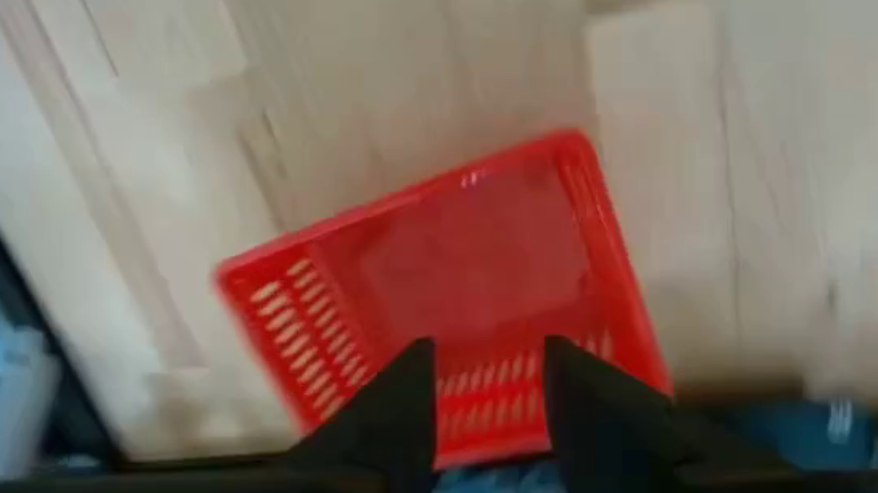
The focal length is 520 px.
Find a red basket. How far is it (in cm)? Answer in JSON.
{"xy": [476, 261], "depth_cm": 25.4}
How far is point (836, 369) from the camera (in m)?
0.24
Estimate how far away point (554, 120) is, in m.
0.22
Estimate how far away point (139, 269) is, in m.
0.31
